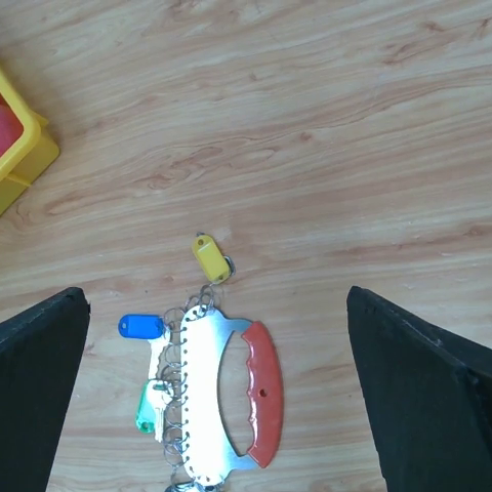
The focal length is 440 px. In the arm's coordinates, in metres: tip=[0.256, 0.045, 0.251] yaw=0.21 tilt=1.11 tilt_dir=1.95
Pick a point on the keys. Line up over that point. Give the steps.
Keys: at (142, 326)
Where the gripper would land: (304, 320)
Error right in the image ≈ -0.151 m
Error up in the image ≈ -0.004 m
Image right, in the arm's axes = (cos(yaw), sin(yaw)) = (cos(0.21), sin(0.21)) = (0.978, 0.208)
Image up, in the arm's axes = (-sin(yaw), cos(yaw)) = (-0.208, 0.978)
Move = error right × image right + error up × image up = -0.151 × (0.978, 0.208) + (-0.004) × (-0.208, 0.978) = (-0.147, -0.035) m
New position = tip + move = (0.256, 0.045) + (-0.147, -0.035) = (0.109, 0.010) m
Distance to move = √((-0.147)² + (-0.035)²) = 0.151 m
Lined up before the move (within 0.02 m)? 0.151 ≥ 0.02, so no
